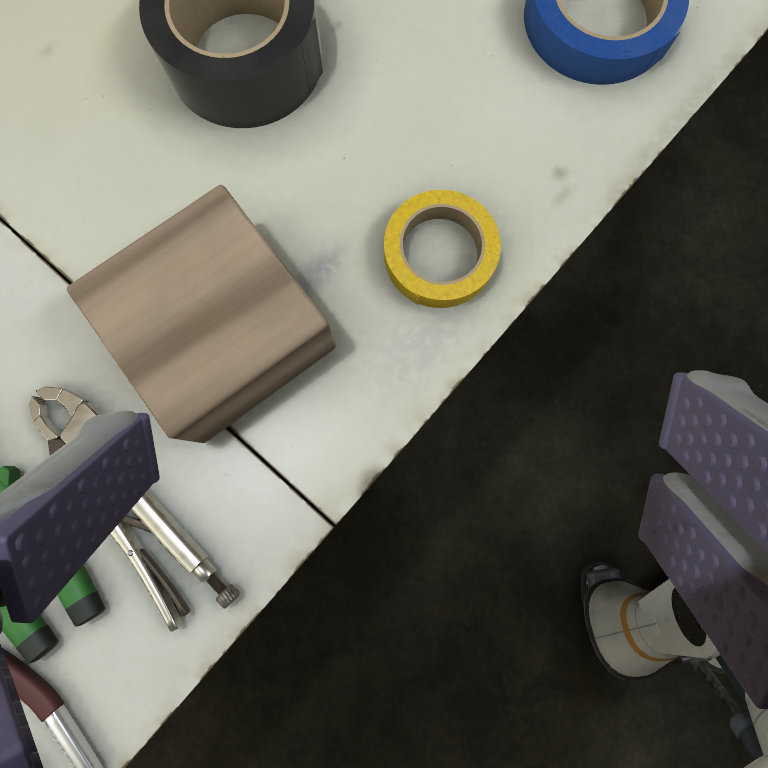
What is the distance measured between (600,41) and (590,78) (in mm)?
24

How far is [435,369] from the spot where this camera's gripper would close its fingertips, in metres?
0.235

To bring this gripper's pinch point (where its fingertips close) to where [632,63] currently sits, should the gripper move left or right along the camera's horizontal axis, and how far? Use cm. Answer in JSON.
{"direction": "right", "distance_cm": 17.3}

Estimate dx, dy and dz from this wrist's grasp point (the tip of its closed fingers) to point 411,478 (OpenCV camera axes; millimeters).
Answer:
(50, 168, 910)

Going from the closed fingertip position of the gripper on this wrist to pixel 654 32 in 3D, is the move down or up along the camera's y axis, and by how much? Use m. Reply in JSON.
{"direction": "up", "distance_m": 0.264}

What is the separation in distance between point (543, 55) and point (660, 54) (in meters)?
0.083

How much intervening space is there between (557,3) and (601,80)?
0.061 meters

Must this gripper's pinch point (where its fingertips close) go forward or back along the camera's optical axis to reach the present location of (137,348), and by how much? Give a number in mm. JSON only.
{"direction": "forward", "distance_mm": 171}

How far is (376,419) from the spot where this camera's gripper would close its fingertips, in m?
0.226

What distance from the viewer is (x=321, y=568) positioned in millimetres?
1011

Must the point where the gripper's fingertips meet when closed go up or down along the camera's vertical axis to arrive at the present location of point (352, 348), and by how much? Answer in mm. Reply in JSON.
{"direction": "up", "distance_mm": 41}

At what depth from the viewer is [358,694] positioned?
3.201 ft

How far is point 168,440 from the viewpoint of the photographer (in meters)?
0.352

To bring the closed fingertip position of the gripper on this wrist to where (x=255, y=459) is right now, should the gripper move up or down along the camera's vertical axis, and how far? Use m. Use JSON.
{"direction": "down", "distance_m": 0.033}

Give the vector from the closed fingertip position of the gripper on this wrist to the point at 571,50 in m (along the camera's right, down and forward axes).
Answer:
(0.128, -0.252, 0.247)

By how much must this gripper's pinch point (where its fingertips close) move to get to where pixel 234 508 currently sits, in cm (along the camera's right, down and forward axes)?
(-10.1, 6.4, 21.6)

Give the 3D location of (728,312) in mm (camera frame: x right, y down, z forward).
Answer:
(711, -147, 1099)

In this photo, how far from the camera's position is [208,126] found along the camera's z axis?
389 millimetres

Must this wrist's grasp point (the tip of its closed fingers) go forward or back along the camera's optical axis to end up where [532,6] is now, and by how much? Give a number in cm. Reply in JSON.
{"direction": "forward", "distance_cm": 25.6}

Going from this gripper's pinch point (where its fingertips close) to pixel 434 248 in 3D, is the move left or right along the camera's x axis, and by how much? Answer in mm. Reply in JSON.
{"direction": "right", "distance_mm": 32}
